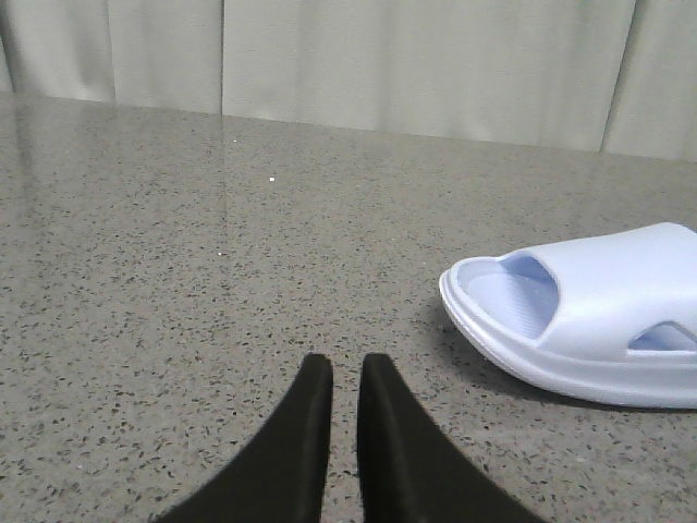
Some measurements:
Of pixel (490,293) and pixel (365,218), the more remote from the camera is pixel (365,218).
The camera sees pixel (510,265) at a depth of 11 inches.
The camera sees the slipper at (587,315) at a depth of 9 inches.
From where the picture was taken, pixel (566,45) is about 23 inches away.
Looking through the camera, pixel (273,35) is about 23 inches away.
The segment joining the slipper at (587,315) and pixel (510,265) has a length of 3 inches.
